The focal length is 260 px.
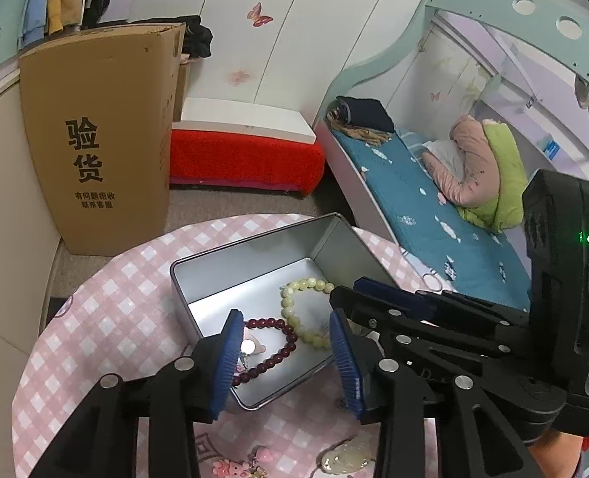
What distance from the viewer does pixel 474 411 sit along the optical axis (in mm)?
51

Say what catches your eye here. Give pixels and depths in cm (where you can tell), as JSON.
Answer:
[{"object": "small pink charm", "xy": [250, 346], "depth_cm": 18.1}, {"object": "silver tin", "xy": [245, 259], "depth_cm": 18.8}, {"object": "pale green bead bracelet", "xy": [304, 301]}, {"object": "dark red bead bracelet", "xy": [279, 356]}, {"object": "counter", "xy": [119, 305], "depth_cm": 16.9}, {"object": "pale jade-like pendant", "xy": [346, 461], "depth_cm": 13.9}]

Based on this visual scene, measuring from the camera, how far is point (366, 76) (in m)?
1.24

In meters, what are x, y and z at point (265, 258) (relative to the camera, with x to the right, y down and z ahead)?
(-0.023, 0.016, 0.206)

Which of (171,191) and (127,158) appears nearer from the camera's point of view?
(127,158)

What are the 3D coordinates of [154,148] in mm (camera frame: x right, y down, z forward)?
(-396, -262, 635)

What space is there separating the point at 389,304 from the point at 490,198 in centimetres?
139.6

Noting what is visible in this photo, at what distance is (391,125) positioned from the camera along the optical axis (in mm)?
1262

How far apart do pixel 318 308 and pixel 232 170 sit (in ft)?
3.51

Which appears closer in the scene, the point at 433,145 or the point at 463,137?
the point at 463,137

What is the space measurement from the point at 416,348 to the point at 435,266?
2.827 feet

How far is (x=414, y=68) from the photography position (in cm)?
122.8

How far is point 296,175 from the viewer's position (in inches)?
51.33

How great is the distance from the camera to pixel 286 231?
0.19 m

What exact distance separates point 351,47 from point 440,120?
913 mm

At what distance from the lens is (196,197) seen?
1232mm

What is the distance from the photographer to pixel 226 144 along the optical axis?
1052 mm

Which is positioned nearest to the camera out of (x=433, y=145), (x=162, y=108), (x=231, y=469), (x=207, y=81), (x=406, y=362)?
(x=406, y=362)
